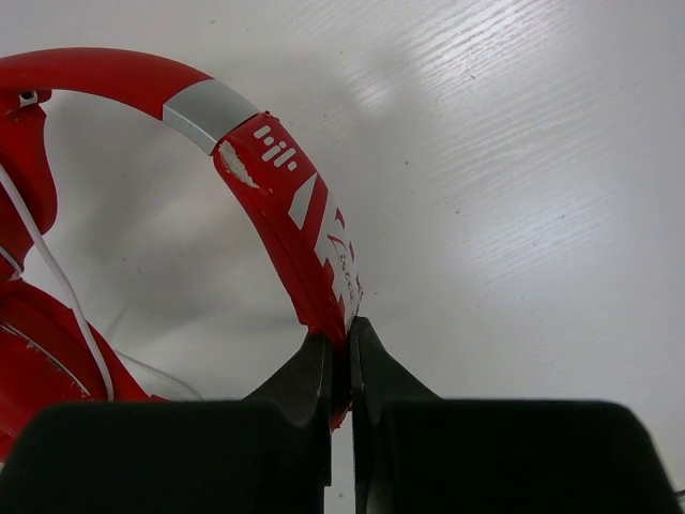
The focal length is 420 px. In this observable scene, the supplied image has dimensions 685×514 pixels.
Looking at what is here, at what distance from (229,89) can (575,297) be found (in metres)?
0.249

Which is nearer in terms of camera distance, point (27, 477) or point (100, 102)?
point (27, 477)

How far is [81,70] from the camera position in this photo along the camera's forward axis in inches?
3.88

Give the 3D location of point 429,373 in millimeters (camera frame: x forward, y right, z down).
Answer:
(303, 57, 80)

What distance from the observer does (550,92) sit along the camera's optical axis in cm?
22.4

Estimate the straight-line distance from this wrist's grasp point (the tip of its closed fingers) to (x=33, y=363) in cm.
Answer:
11.6

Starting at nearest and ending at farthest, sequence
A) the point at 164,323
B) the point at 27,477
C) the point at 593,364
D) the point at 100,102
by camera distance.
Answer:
the point at 27,477 → the point at 100,102 → the point at 593,364 → the point at 164,323

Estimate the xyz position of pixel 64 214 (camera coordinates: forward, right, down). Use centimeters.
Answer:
(28.2, -19.3, -3.2)

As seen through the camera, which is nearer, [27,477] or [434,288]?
[27,477]

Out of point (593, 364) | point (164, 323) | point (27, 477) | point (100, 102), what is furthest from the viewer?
point (164, 323)

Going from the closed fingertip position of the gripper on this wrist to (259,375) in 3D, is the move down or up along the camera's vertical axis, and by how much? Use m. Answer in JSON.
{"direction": "down", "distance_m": 0.064}

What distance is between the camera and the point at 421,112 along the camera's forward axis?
0.770 feet

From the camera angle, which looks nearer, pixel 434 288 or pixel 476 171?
pixel 476 171

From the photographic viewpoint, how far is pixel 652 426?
0.994 feet

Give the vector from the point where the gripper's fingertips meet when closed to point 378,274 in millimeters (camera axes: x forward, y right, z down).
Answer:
(127, 21, -13)

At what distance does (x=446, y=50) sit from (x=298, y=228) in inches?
6.70

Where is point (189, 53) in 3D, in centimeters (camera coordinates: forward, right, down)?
(23.4, -9.0, -11.7)

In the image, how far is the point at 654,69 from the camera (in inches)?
8.43

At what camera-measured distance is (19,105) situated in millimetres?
127

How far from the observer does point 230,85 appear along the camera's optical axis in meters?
0.239

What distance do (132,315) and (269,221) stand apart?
259mm

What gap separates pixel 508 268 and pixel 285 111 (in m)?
0.166

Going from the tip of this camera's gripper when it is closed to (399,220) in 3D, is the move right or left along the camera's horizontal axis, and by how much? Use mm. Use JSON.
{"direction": "right", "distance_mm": 33}

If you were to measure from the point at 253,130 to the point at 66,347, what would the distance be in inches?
5.08

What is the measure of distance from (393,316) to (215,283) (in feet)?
0.408

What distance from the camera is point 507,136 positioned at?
23.5 centimetres

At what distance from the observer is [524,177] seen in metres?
0.243
